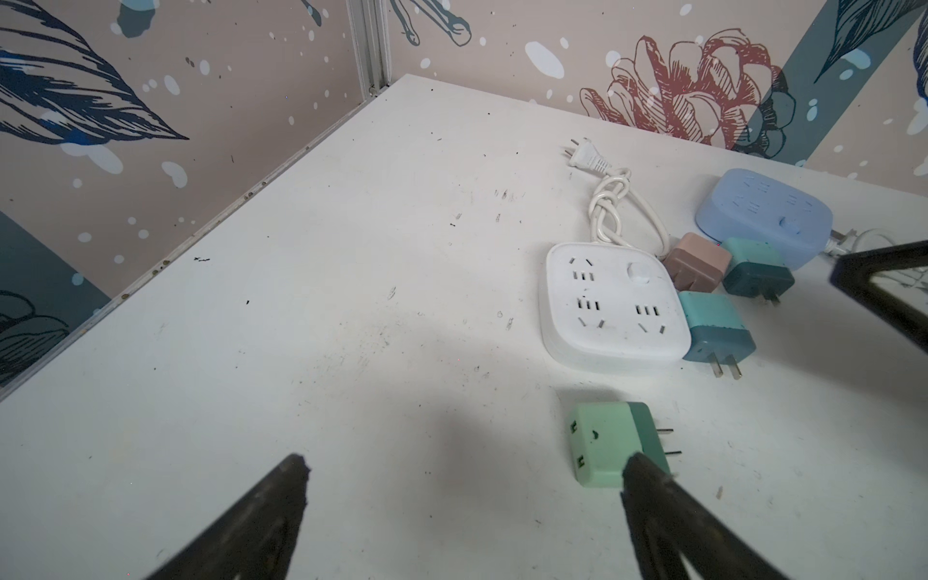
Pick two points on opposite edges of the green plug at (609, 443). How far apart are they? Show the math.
Real size ≈ 5.0 cm
Endpoints: (571, 451), (658, 435)
Size in pixels = √((658 − 571)² + (451 − 435)²) = 88 px
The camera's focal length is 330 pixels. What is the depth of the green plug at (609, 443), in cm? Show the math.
Depth = focal length × real size ÷ size in pixels = 330 × 5.0 ÷ 88 = 18.8 cm
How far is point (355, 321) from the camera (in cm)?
25.3
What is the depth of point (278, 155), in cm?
43.9
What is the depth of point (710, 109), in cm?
43.7
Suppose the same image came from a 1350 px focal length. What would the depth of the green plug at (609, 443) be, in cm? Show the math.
Depth = focal length × real size ÷ size in pixels = 1350 × 5.0 ÷ 88 = 76.7 cm
